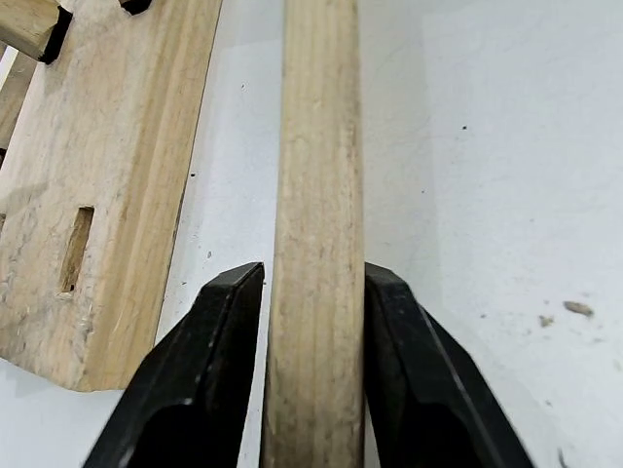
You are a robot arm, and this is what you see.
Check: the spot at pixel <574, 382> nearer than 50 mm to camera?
no
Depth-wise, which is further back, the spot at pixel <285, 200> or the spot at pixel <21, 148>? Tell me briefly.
The spot at pixel <21, 148> is the more distant one.
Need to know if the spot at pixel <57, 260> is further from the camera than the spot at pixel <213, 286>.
yes
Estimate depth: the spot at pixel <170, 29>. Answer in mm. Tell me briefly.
I'd say 131 mm.
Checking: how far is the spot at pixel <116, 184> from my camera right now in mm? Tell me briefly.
That's 119 mm.
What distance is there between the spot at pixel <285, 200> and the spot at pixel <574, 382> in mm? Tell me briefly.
83 mm or so.
